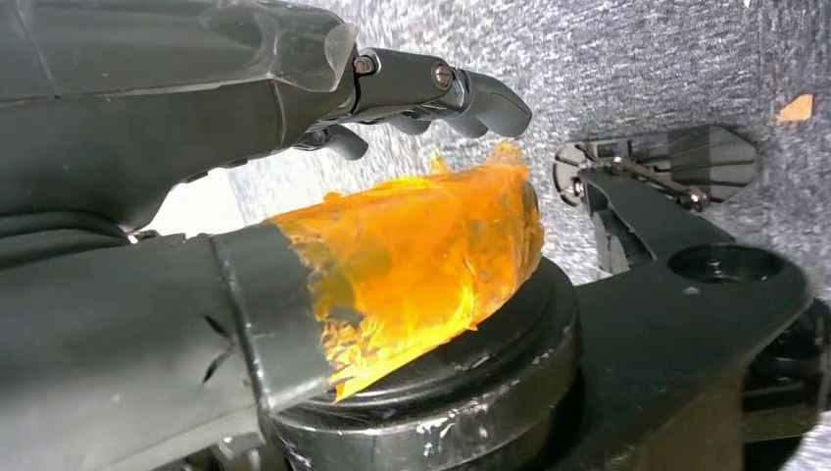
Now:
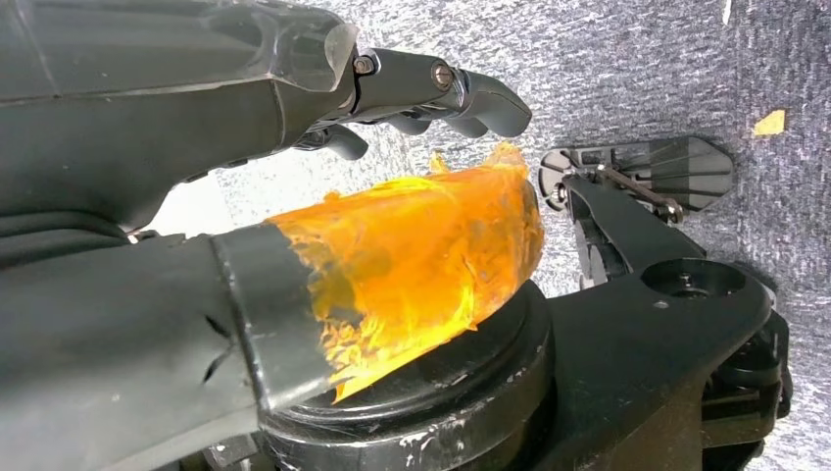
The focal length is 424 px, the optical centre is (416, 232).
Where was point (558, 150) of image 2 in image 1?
[572, 144]
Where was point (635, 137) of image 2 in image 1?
[653, 128]
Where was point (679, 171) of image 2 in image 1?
[700, 161]
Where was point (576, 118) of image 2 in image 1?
[591, 110]
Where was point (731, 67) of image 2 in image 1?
[753, 51]
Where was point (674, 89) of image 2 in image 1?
[693, 77]
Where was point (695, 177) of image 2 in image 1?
[717, 167]
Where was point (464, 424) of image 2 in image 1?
[486, 409]
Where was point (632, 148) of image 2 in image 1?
[649, 140]
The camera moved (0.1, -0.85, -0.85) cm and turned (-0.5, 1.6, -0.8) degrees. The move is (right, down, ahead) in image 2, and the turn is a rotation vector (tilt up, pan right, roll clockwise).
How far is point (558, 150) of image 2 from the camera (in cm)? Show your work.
Match in image 1: (572, 144)
Lens distortion: small
Without the rotation = (572, 144) rotated by (0.5, -1.6, 0.8) degrees = (560, 143)
Disparity in y = 143 − 150 = -7 px, too small to triangulate
Depth ≈ 60.5 cm
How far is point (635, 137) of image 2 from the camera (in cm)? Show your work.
Match in image 1: (653, 128)
Lens distortion: small
Without the rotation = (653, 128) rotated by (0.5, -1.6, 0.8) degrees = (640, 129)
Disparity in y = 129 − 137 = -8 px, too small to triangulate
Depth ≈ 54.3 cm
